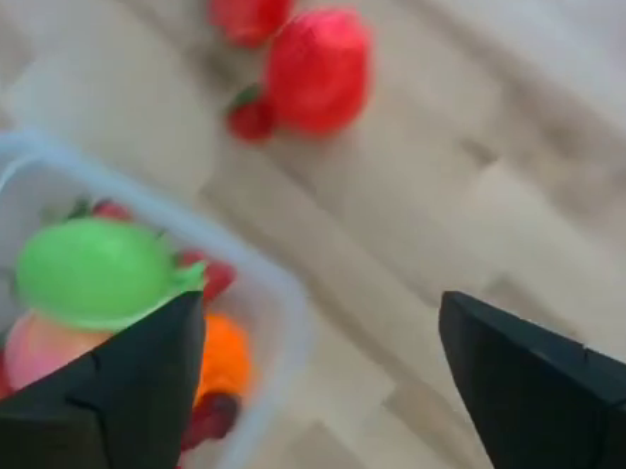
Input: Can you tell how far the red strawberry near x=252, y=113 is from the camera?
Output: 9.8 inches
Input: Robot, is the glossy red fruit near x=320, y=52 under 14 inches from your finger tips?
Output: yep
Input: Operator question: is the red strawberry near x=252, y=113 to the gripper's left in this view?
Output: yep
